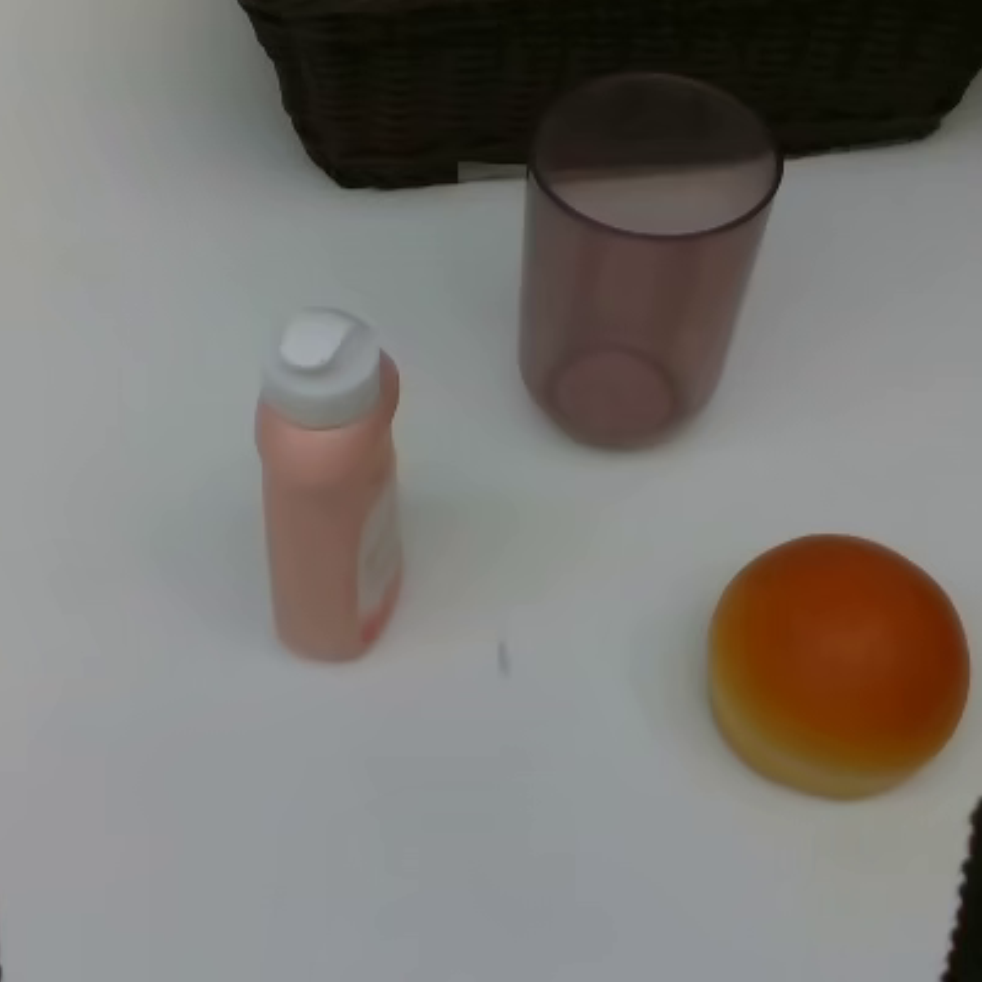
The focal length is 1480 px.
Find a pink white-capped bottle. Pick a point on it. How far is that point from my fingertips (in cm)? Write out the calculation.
Where the fingertips would meet: at (472, 854), depth ≈ 12.4 cm
Pink white-capped bottle: at (326, 495), depth ≈ 35.2 cm
Ahead = object depth - fingertip depth = 35.2 - 12.4 = 22.8 cm
Right of the fingertips ≈ -2.8 cm
Down from the fingertips ≈ -2.9 cm
Total distance = √(ahead² + right² + down²) = √(22.8² + (-2.8)² + (-2.9)²) = 23.2 cm
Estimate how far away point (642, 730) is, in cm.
40.8
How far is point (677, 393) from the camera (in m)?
0.442
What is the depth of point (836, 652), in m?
0.369
